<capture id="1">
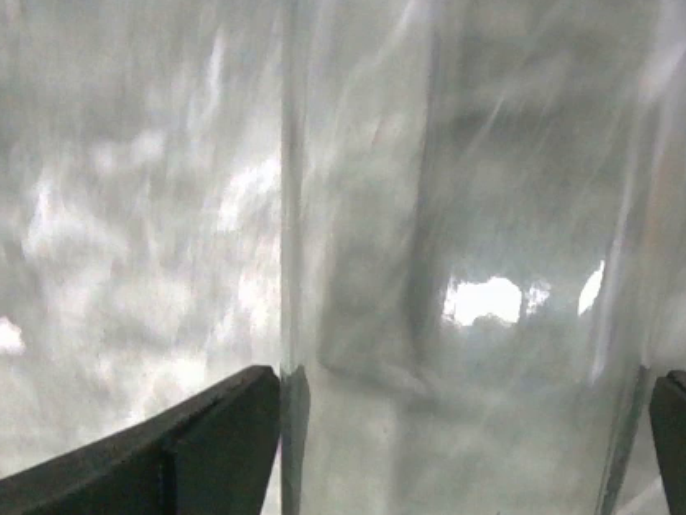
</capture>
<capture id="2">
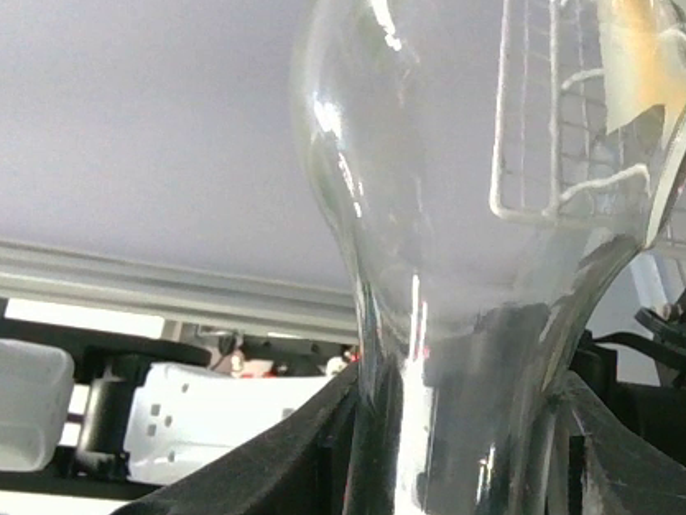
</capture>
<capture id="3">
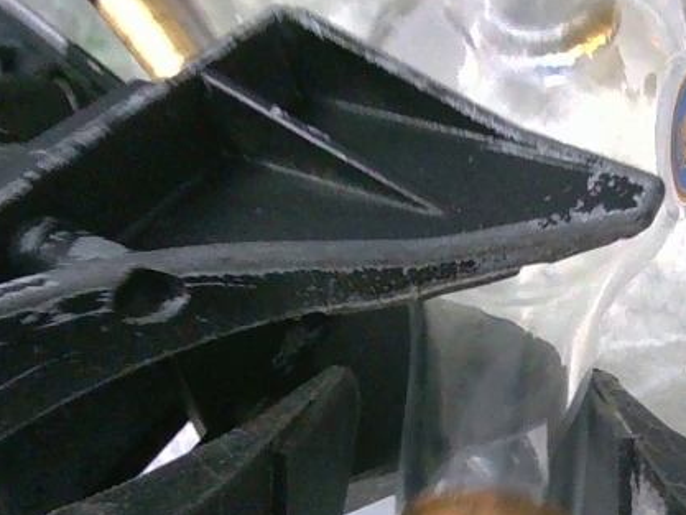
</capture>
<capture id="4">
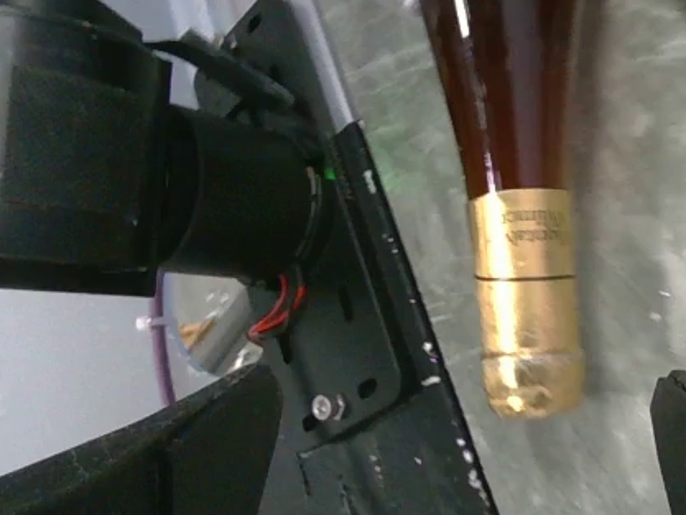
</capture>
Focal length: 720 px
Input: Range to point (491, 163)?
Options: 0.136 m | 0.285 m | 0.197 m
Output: 0.197 m
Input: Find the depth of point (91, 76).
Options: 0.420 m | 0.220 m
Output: 0.220 m
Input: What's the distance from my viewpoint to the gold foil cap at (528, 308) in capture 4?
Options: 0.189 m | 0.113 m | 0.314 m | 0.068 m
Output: 0.189 m
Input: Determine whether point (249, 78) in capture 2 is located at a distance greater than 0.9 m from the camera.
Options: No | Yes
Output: No
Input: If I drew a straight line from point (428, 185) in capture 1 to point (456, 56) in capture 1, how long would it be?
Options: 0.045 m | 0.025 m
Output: 0.025 m
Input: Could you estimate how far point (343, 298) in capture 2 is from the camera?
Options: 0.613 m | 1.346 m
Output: 0.613 m
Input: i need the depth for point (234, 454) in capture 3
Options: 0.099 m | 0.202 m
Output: 0.099 m
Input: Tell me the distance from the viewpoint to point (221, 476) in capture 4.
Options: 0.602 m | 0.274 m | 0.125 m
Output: 0.125 m
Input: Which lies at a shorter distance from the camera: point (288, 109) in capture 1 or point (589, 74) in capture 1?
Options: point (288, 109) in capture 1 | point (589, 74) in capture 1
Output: point (589, 74) in capture 1
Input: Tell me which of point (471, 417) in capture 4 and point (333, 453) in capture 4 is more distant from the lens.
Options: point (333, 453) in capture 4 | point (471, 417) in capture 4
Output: point (333, 453) in capture 4
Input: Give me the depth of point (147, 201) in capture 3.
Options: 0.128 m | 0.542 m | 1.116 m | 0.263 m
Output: 0.128 m
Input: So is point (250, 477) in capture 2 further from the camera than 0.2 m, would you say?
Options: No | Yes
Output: No
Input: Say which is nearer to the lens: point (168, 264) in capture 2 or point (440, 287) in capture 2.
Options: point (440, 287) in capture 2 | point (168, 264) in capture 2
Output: point (440, 287) in capture 2
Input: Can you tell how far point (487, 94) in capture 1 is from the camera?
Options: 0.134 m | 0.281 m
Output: 0.134 m
